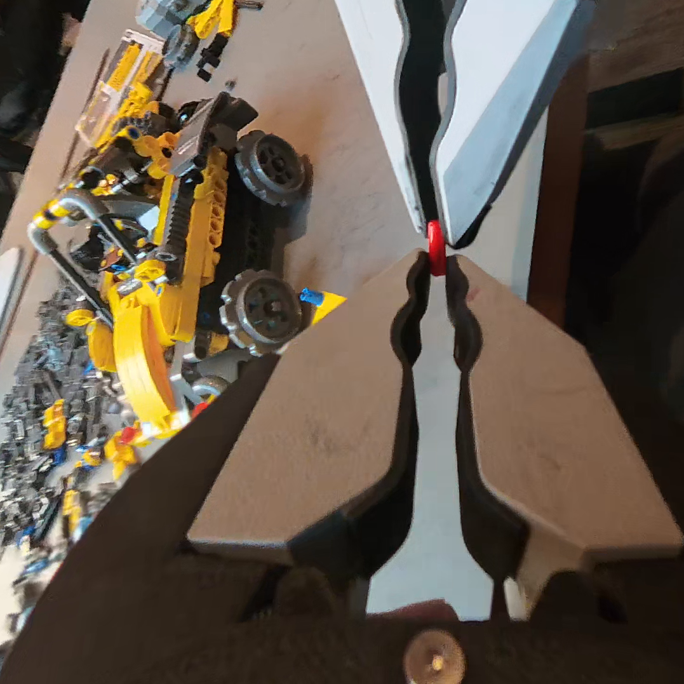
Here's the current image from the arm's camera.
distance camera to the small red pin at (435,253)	0.13 m
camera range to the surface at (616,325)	0.23 m
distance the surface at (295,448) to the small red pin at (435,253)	0.07 m
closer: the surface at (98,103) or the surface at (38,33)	the surface at (98,103)
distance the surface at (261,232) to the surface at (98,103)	0.45 m
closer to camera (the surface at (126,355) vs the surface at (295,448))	the surface at (295,448)
